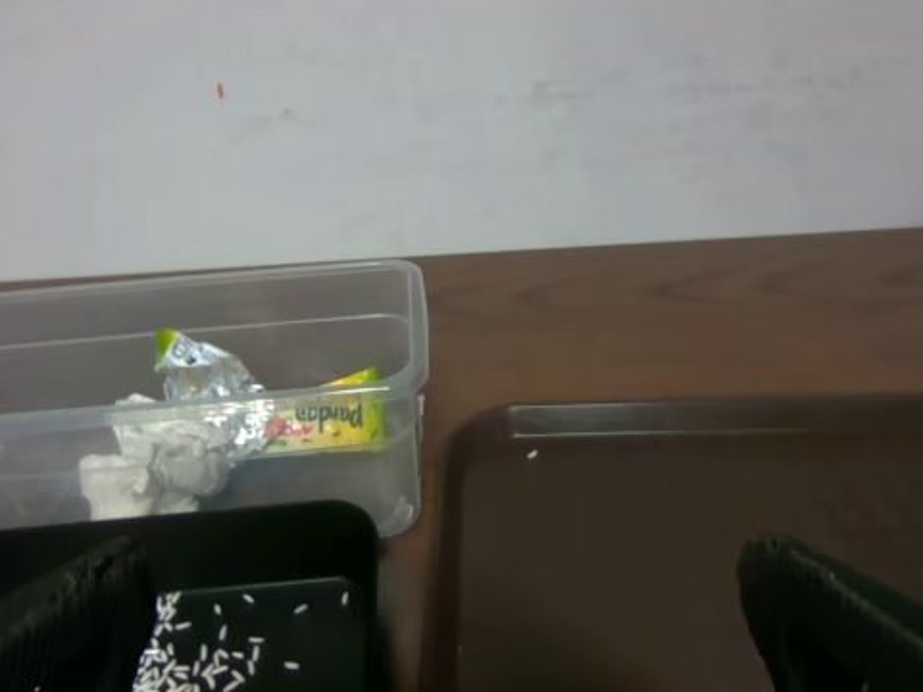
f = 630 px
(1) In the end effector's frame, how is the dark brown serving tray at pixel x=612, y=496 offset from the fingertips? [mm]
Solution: 88 mm to the right, 142 mm down, 187 mm forward
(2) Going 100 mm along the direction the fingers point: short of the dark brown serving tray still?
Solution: yes
